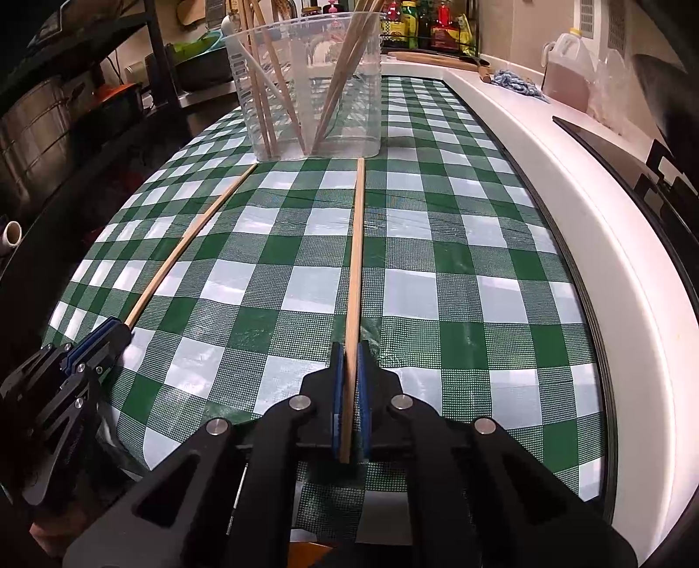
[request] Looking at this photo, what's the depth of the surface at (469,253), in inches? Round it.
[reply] 7
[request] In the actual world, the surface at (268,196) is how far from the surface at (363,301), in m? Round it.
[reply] 0.14
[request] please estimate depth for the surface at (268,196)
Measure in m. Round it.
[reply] 0.22
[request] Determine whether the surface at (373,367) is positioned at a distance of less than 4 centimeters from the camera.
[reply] Nope.
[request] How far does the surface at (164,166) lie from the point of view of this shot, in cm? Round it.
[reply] 32
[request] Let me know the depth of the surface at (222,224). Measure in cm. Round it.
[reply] 20
